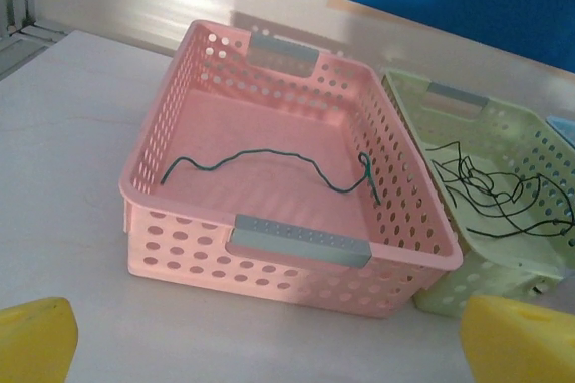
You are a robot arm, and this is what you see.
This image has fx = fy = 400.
Q: Does the right side of the frame lie nearer to the green basket at pixel [502, 272] than the left side does?
A: yes
Q: If the camera turned away from the pink basket at pixel [192, 232] by mistake, from which edge of the view would the pink basket at pixel [192, 232] leave, left or right?
A: left
Q: Turn this picture through a half turn: is the green basket at pixel [502, 272] then on the left or right of it?
A: left
Q: Suppose the pink basket at pixel [192, 232] moved straight down the image without any sideways drift. Would it end up in the left half of the frame?
A: yes
